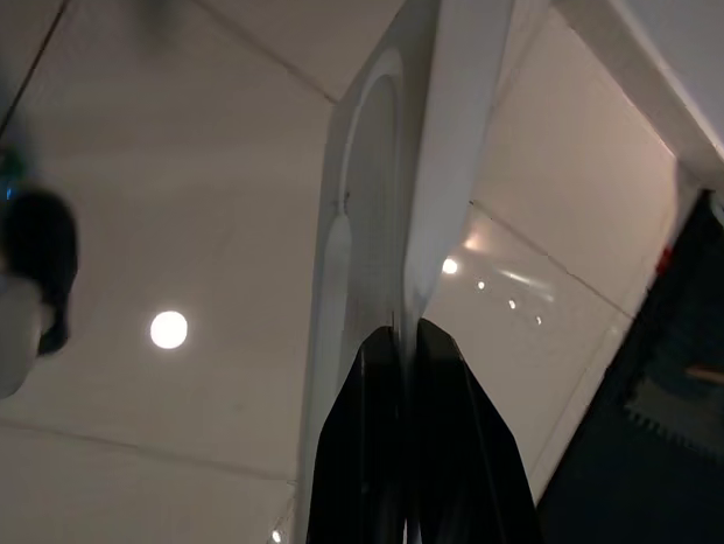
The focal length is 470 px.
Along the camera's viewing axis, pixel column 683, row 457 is 111 cm out.
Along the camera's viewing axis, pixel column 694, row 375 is 105 cm out.
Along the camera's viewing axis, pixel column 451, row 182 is 9 cm out.
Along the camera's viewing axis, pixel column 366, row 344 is 9 cm out.
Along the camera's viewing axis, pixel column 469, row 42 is 9 cm out.
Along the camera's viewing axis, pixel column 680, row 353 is 101 cm out.
